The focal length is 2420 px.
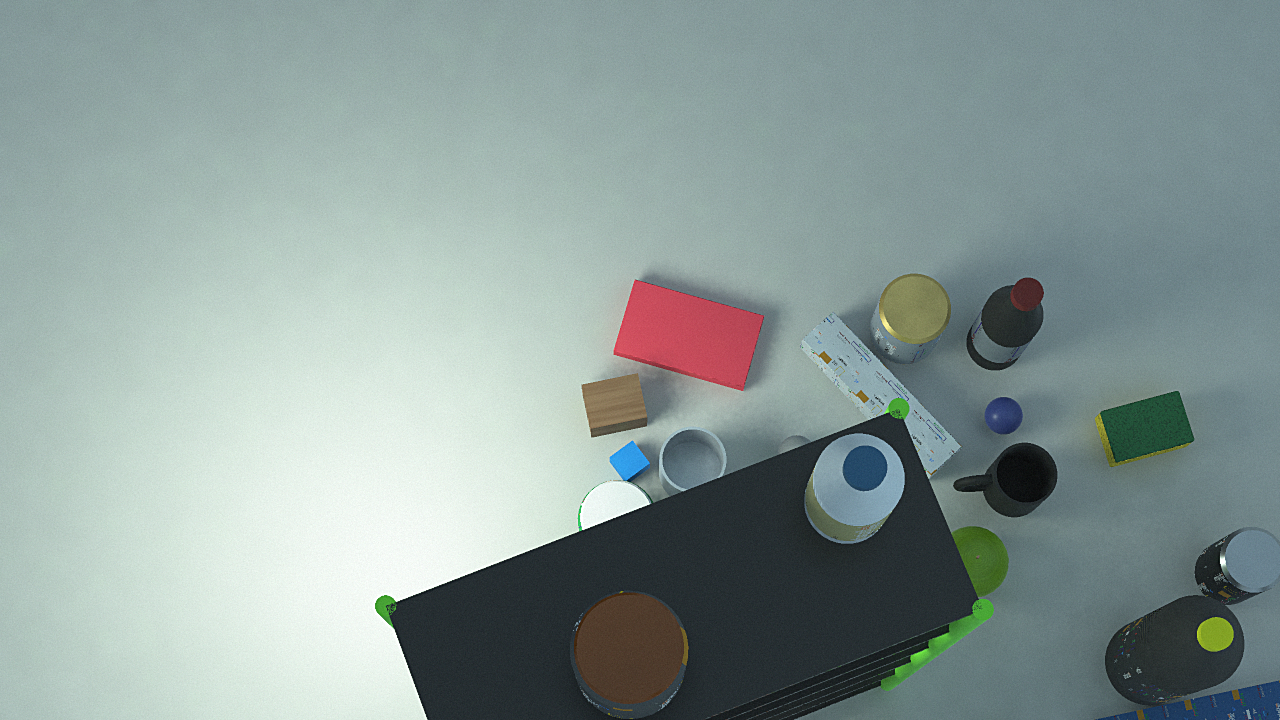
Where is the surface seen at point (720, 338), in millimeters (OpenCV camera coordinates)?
(85, -23, 2559)

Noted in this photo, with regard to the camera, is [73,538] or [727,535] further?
[73,538]

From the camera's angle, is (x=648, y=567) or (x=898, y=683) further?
(x=898, y=683)

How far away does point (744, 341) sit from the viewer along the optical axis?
8.392 feet

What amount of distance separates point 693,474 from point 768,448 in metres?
0.084

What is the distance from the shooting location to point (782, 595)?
1.807m

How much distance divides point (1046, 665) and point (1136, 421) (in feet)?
0.888

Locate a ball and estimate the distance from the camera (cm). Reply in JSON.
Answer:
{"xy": [1003, 415], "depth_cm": 252.4}

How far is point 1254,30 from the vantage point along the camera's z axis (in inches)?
104.43

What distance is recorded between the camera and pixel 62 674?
250.8 cm

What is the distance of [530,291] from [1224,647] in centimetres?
82.7

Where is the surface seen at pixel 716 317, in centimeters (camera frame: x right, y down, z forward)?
(8.1, -4.5, 256.3)

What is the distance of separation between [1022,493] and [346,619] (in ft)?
2.359

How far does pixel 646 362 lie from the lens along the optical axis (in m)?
2.567

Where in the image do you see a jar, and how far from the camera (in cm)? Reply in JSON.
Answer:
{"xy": [629, 654], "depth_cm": 166.6}

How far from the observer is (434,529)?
253.9 centimetres

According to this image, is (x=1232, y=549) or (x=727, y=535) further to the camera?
(x=1232, y=549)

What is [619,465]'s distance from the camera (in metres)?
2.522

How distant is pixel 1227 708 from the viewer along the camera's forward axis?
2.487m
